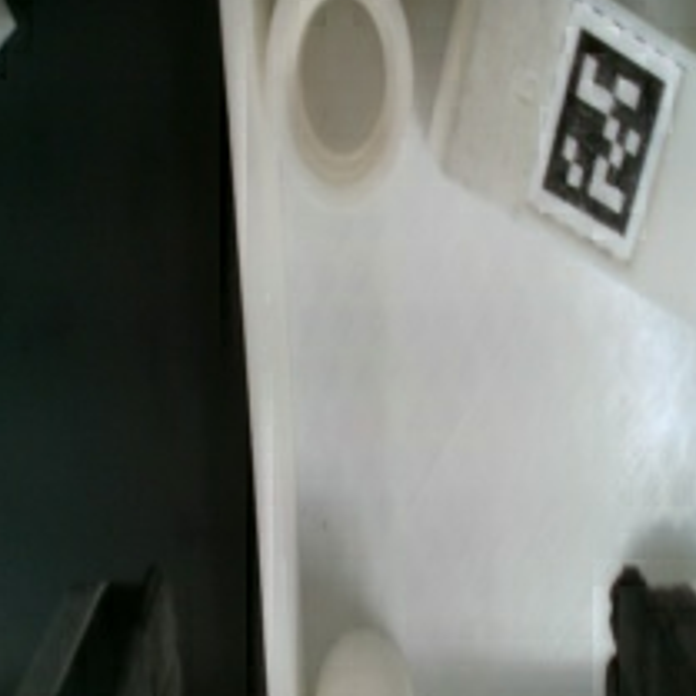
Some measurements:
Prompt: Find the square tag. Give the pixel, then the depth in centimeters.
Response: column 607, row 134, 11.1 centimetres

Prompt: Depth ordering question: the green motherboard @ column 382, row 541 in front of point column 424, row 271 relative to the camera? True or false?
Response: No green motherboard in view, so I can't say.

